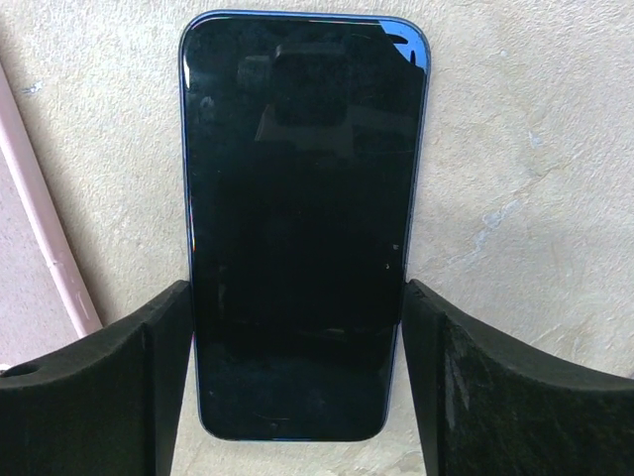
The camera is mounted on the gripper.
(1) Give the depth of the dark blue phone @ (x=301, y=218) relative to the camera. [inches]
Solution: 5.4 inches
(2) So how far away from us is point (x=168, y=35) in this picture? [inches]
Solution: 4.8 inches
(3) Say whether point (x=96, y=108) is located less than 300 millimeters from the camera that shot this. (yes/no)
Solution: Yes
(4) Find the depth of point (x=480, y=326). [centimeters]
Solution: 10.2 centimeters
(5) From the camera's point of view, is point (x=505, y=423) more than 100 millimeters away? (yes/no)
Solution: No
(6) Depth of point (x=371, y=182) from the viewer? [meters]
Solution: 0.135 meters
